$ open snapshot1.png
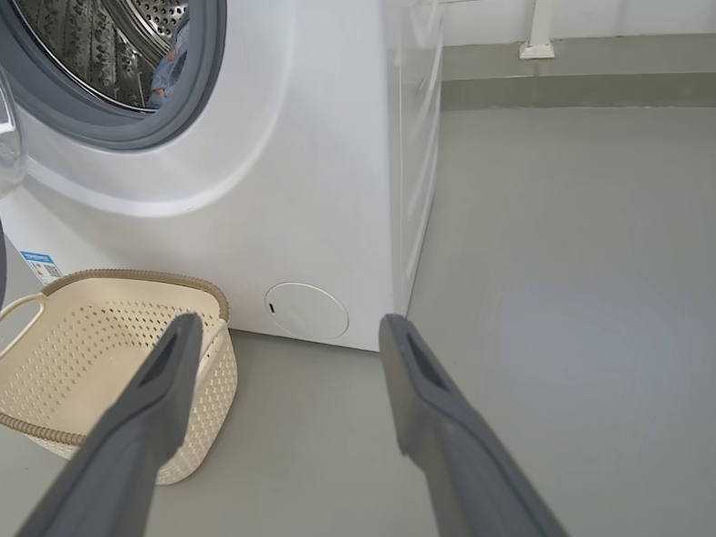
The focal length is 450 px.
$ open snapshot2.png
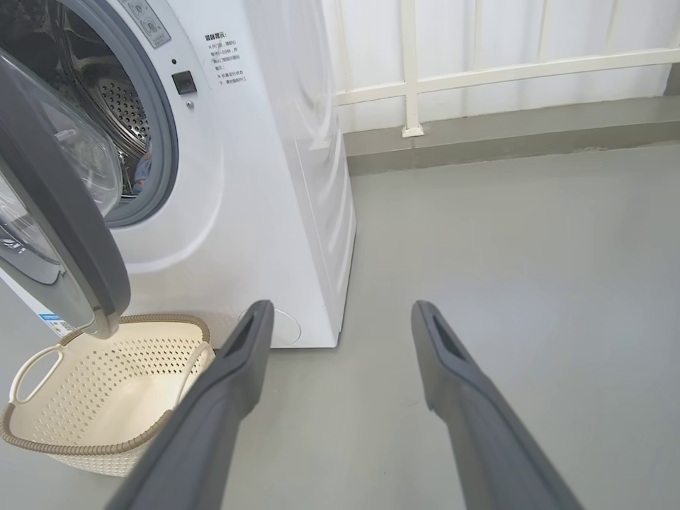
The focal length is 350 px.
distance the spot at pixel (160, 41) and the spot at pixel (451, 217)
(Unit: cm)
Straight line: 76.0 centimeters.

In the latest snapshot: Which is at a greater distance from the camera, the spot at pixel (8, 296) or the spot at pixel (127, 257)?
Probably the spot at pixel (8, 296).

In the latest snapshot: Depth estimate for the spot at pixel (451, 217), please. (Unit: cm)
It's roughly 92.5 centimeters from the lens.

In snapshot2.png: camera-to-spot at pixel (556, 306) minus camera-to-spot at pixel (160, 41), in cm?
Roughly 26.8 centimeters farther from the camera.

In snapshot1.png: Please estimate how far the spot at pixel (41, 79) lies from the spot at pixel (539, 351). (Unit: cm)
Roughly 66.1 centimeters.

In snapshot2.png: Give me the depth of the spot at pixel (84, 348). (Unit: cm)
Maybe 58.5 centimeters.

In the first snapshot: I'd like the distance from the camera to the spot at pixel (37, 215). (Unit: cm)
I'd say 53.6 centimeters.

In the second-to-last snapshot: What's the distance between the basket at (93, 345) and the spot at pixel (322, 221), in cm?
That's roughly 41.0 centimeters.

